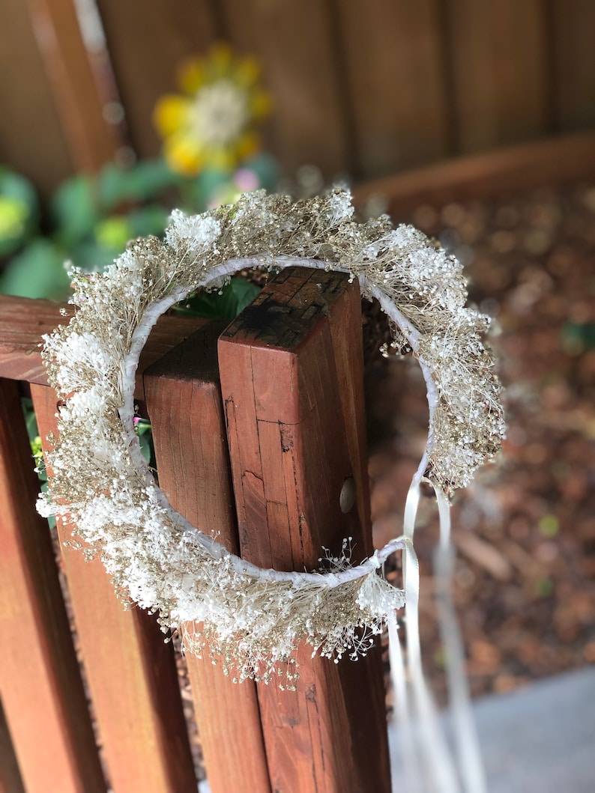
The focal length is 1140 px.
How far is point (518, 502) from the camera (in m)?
0.815
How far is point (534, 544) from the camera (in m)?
0.787
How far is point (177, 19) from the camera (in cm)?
95.3
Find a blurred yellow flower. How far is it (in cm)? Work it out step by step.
Location: (212, 113)
Endpoints: (180, 172), (242, 58)
Size in pixels = sqrt((242 - 180)^2 + (172 - 58)^2) = 130 px
Physical size ≈ 11.0 cm
Distance = focal length * physical size / size in pixels = 1140 * 11.0 / 130 = 96.5 cm
